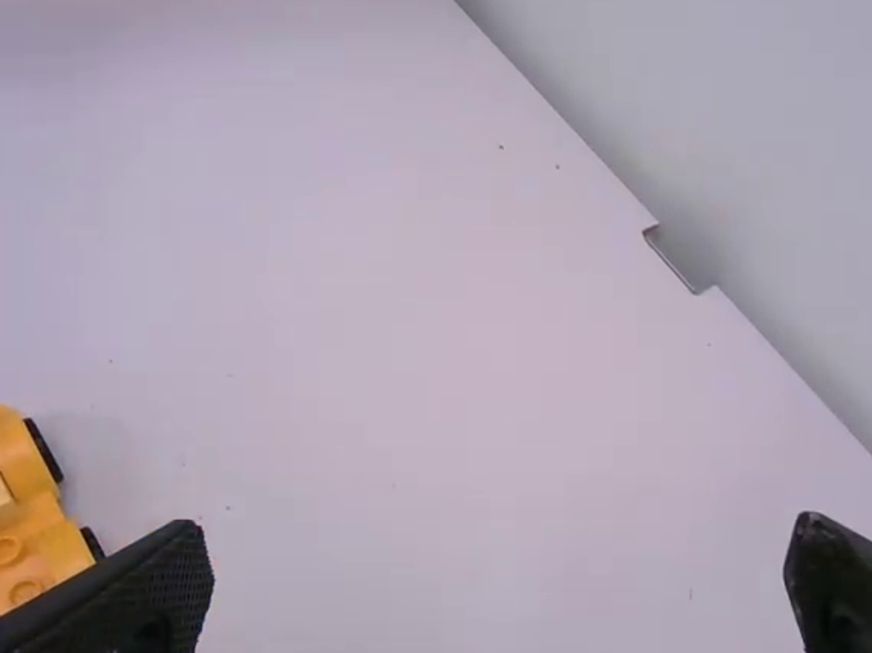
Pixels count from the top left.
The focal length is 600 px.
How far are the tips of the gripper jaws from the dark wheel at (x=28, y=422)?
About 207 mm.
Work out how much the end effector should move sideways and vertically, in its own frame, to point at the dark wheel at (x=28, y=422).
Left by 169 mm and down by 51 mm.
